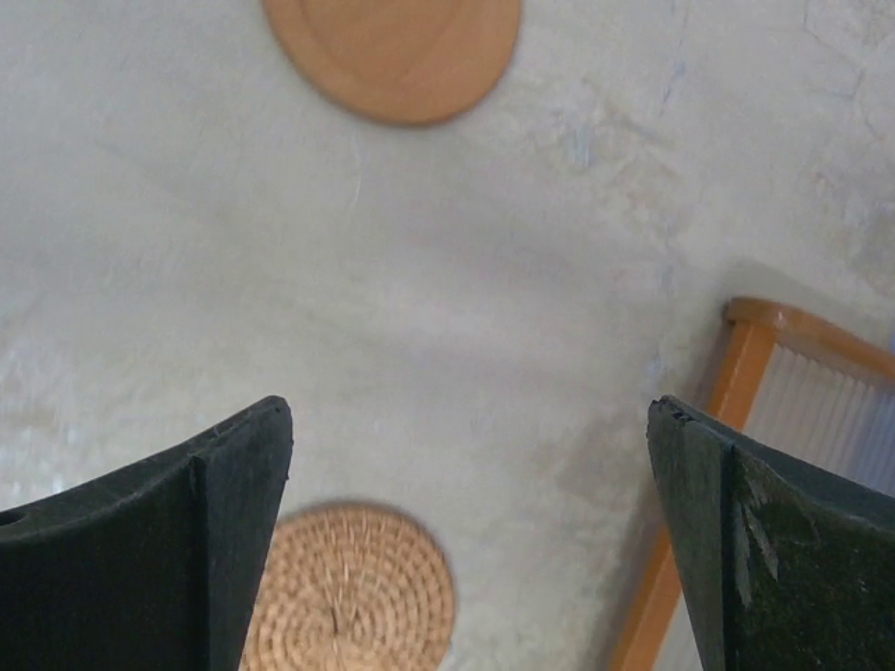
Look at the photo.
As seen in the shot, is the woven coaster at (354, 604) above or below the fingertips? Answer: The woven coaster at (354, 604) appears below the fingertips in the shot.
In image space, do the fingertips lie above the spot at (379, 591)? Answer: Yes.
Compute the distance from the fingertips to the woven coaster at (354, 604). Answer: I estimate 127 millimetres.
